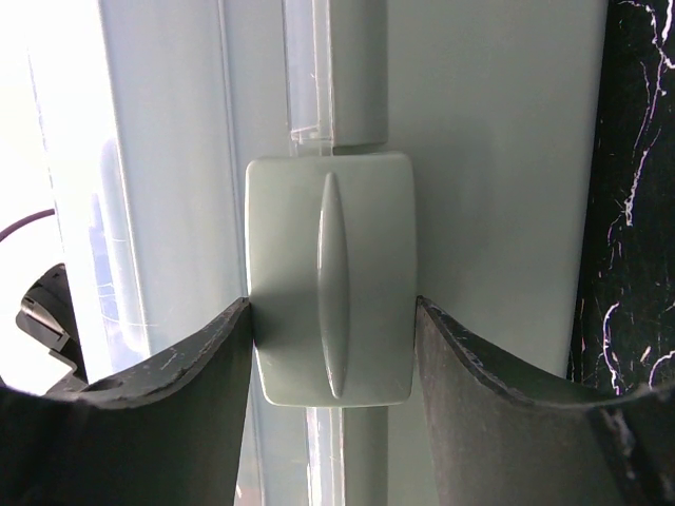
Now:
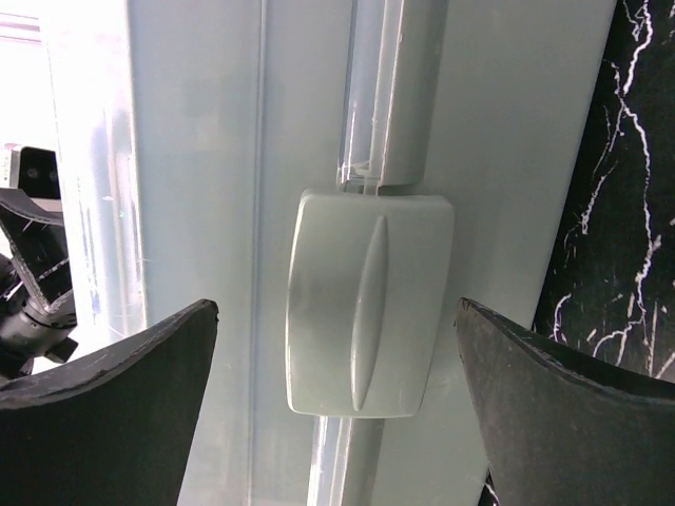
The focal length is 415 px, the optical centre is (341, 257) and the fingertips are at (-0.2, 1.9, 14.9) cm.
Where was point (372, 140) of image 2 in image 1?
[318, 99]
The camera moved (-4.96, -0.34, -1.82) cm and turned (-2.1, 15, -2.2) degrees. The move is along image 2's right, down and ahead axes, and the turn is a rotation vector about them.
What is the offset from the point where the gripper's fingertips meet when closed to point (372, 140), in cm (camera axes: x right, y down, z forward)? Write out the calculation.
Same point in image 1: (318, 99)
Lens distortion: small
Without the rotation = (318, 99) rotated by (2.1, -15, 2.2) degrees = (211, 70)
Shift in x = 211 - 372 = -161 px
Pixels from centre = 211 - 341 = -130 px
Depth = (focal length * move right - pixels from centre * move ahead) / shift = (415 * (-4.96) - (-130) * (-1.82)) / (-161) = (-2058.4 - 236.6) / (-161) = -2295 / (-161) = 14.3 cm
Right of the camera = (x - centre x) * depth / focal length = (372 - 341) * 14.3 / 415 = 1.1 cm
Down from the camera = (y - centre y) * depth / focal length = (140 - 257) * 14.3 / 415 = -4.0 cm
Offset = (right, down, depth) - fingertips = (1.1, -4.0, 14.3) - (-0.2, 1.9, 14.9) = (1.3, -5.9, -0.6) cm
Between the fingers? no
